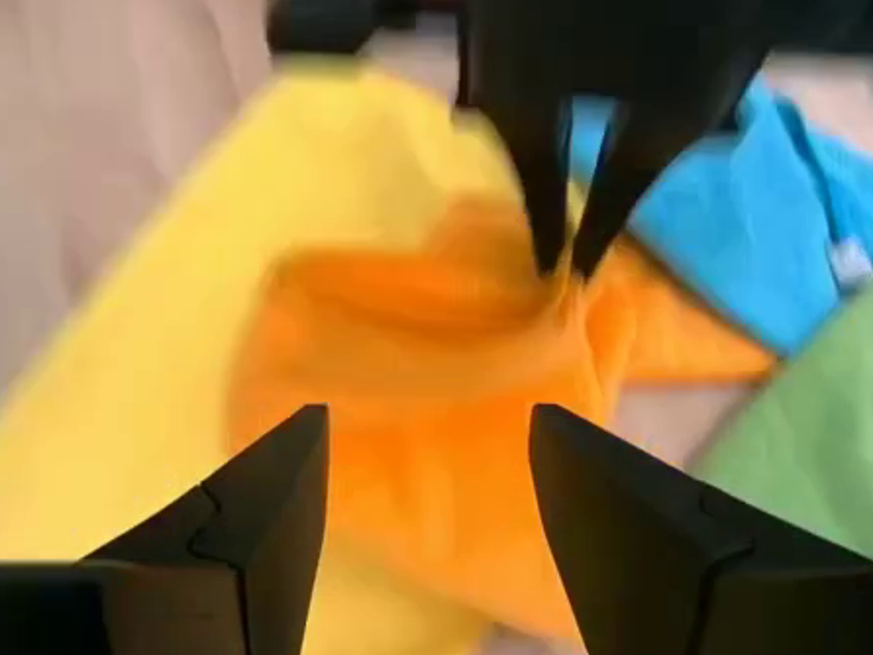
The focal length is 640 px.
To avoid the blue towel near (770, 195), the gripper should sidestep left.
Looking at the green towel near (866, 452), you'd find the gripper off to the left in this shot.
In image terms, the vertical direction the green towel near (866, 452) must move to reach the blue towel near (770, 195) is up.
